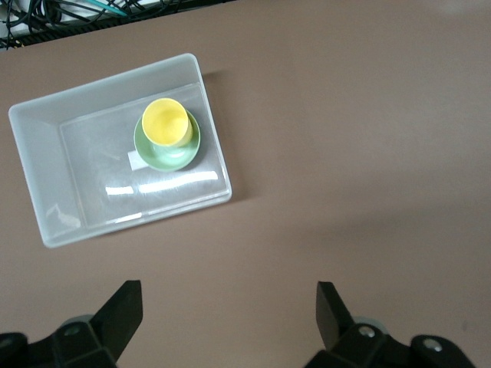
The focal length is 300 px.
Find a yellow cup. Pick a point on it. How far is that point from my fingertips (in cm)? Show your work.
Where the fingertips would meet: at (229, 299), depth ≈ 16.4 cm
Yellow cup: at (166, 124), depth ≈ 51.5 cm
Forward = object depth − fingertip depth = 51.5 − 16.4 = 35.1 cm
Right of the fingertips ≈ -13.2 cm
Down from the fingertips ≈ -17.1 cm
Total distance = √(forward² + right² + down²) = √(35.1² + (-13.2)² + (-17.1)²) = 41.2 cm
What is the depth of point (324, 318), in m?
0.13
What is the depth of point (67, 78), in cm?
57.4
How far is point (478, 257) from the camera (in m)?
0.54
